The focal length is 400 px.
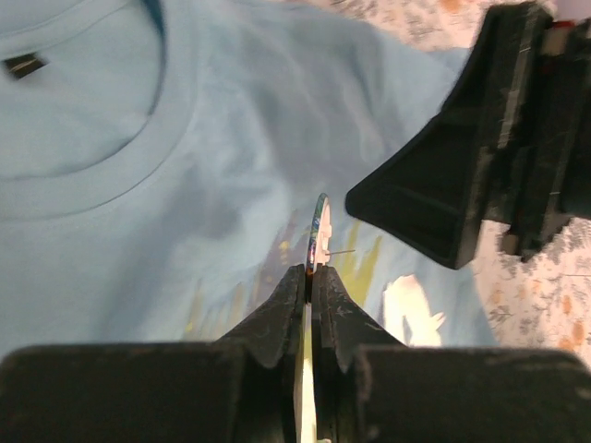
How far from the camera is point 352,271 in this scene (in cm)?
25.9

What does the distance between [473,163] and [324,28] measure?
7.88 inches

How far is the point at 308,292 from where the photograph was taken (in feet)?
0.378

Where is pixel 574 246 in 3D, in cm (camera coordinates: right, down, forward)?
(33.9, 3.1, 45.8)

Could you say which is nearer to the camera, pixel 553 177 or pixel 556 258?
pixel 553 177

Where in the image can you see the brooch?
(321, 221)

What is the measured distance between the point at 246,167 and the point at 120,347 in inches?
8.31

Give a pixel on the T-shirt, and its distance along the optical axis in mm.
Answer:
[65, 232], 193 mm

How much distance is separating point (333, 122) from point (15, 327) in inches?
8.57

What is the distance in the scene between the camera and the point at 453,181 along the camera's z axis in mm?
170

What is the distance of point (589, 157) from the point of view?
0.144 metres

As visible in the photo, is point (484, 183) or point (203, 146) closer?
point (484, 183)

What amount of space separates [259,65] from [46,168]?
0.141 m

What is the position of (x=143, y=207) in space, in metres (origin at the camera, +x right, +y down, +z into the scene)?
(-0.079, -0.007, 0.212)

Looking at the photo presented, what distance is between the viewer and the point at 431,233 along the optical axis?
7.13 inches

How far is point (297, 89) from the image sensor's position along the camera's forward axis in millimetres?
274

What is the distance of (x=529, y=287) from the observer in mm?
396

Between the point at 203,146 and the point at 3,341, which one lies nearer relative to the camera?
the point at 3,341

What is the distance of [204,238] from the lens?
221mm
